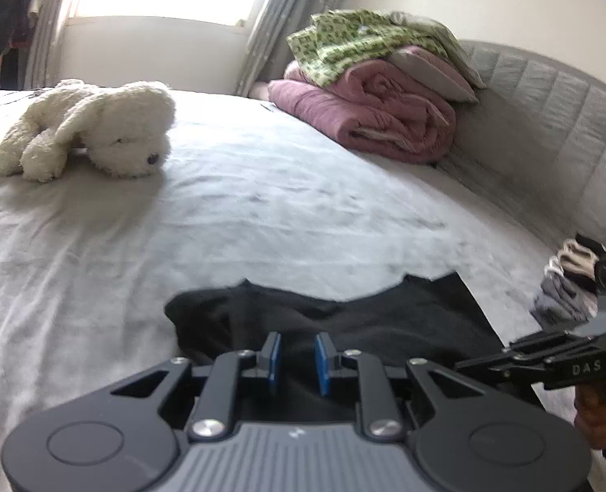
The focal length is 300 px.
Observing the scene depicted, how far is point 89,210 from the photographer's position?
23.9cm

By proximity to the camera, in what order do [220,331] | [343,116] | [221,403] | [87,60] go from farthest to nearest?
1. [87,60]
2. [343,116]
3. [220,331]
4. [221,403]

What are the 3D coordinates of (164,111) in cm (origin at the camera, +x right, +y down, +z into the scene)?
(-16.9, -17.0, 32.1)

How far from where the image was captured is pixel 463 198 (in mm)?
757

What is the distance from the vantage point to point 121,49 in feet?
5.028

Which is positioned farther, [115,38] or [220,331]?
[115,38]

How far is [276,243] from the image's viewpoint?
0.289 m

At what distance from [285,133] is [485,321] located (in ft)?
2.230

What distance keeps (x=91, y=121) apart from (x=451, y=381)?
0.385 m

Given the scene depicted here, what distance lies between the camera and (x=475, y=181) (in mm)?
932

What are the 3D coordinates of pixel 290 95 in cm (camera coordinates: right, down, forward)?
(-4.5, -57.4, 105.0)

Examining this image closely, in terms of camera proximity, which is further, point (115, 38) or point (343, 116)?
point (115, 38)

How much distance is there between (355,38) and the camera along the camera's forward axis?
0.881m

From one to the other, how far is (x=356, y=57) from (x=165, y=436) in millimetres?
997

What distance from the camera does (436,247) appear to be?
1.344ft

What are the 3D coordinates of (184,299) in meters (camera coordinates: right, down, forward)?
(-0.068, 0.030, 0.162)

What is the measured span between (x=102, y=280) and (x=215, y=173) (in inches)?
9.73

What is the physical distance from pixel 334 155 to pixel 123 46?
6.600 feet

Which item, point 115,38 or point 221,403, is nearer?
point 221,403

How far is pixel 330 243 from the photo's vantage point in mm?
323

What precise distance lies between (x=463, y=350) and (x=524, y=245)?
1.990 ft

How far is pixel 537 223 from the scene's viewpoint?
72.3 cm

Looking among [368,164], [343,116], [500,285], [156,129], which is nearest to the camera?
[156,129]
